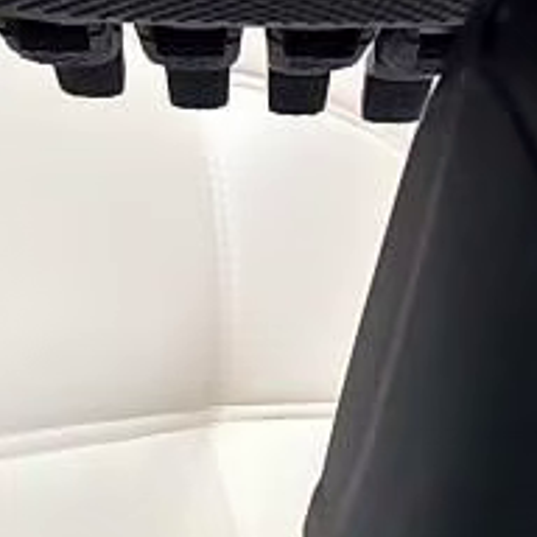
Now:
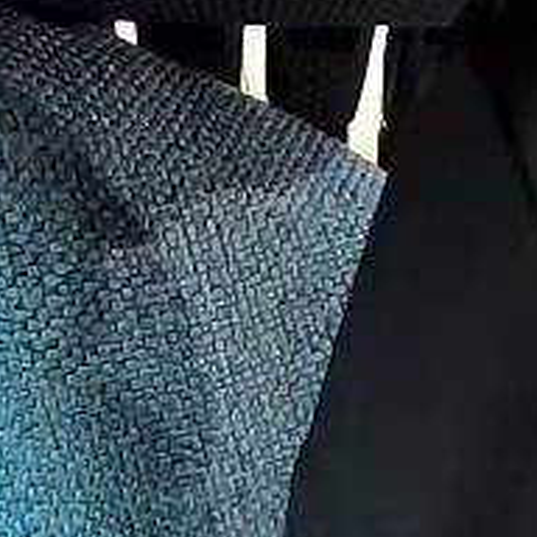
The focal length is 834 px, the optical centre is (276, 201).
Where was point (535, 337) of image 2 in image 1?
on the gripper
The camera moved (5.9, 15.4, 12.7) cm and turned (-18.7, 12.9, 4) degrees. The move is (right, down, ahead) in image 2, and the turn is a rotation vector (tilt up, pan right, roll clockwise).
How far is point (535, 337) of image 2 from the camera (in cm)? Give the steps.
Match in image 1: it moves with the camera, so can't triangulate
Depth by eye: about 4.9 cm
